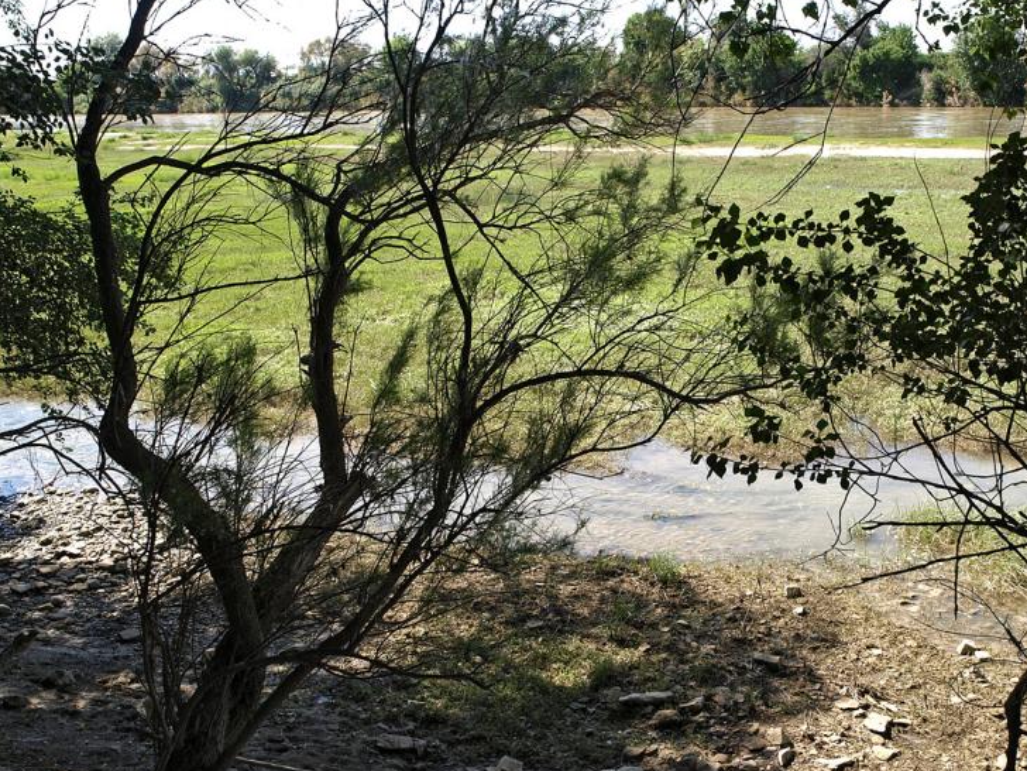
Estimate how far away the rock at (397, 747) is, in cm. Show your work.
Edges: (374, 743), (427, 748)
Physical size ≈ 27.6 cm
Apparent size = √((427 - 374)² + (748 - 743)²) = 53 px
Focal length ≈ 1280 px
Distance from the camera = focal length × physical size / apparent size = 1280 × 27.6 / 53 = 666.6 cm
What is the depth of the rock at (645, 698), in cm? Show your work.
Edges: (617, 701), (674, 697)
Physical size ≈ 31.7 cm
Apparent size = √((674 - 617)² + (701 - 697)²) = 57 px
Distance from the camera = focal length × physical size / apparent size = 1280 × 31.7 / 57 = 711.9 cm
